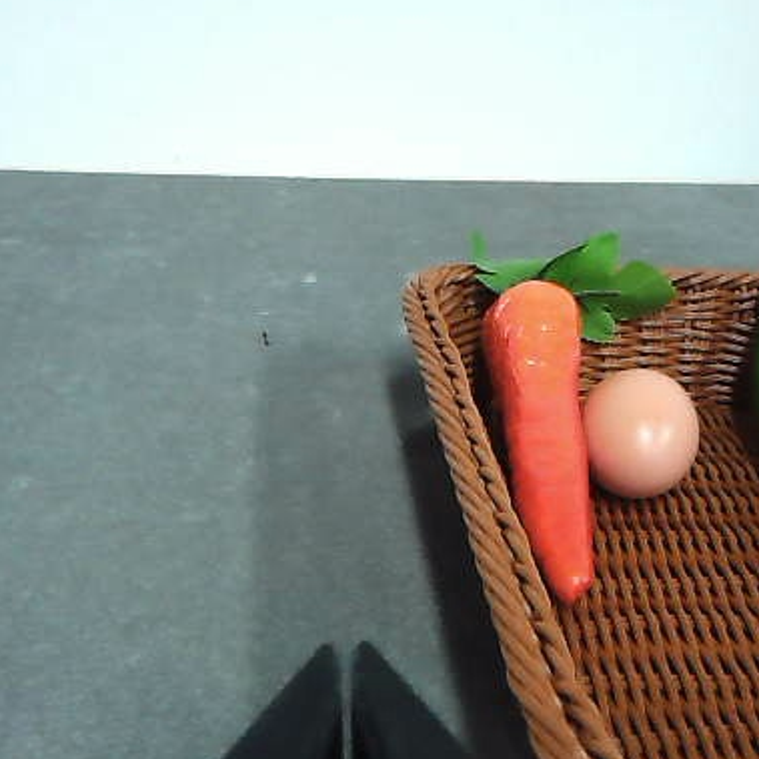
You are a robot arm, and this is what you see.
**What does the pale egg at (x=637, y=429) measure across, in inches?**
That'd be about 1.6 in.

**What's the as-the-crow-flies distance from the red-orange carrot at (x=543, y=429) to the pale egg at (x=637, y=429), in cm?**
Close to 3.5 cm.

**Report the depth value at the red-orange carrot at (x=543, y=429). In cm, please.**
Maybe 32.2 cm.

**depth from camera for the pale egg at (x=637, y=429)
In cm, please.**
The camera is 32.7 cm from the pale egg at (x=637, y=429).

